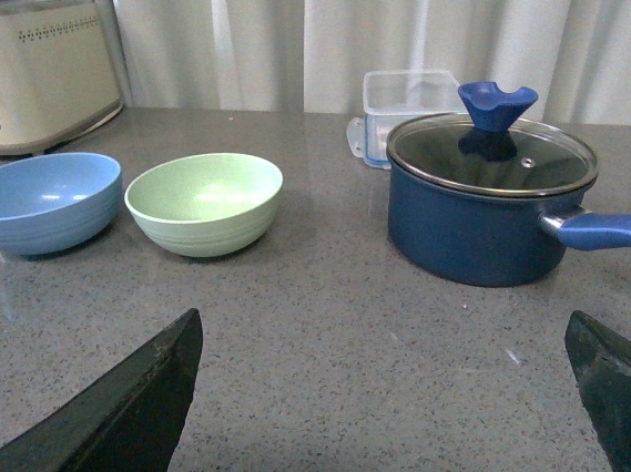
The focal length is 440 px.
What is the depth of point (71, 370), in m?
0.281
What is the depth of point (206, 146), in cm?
62.1
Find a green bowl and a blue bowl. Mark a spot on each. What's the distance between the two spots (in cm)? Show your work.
Green bowl: pixel (202, 205), depth ≈ 44.0 cm
Blue bowl: pixel (49, 214), depth ≈ 34.6 cm
Gap across the image ≈ 9.3 cm
Depth gap = 44.0 − 34.6 = 9.4 cm
Total distance = √(gap across the image² + depth gap²) = √(9.3² + 9.4²) = 13.2 cm
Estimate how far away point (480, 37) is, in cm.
67.4
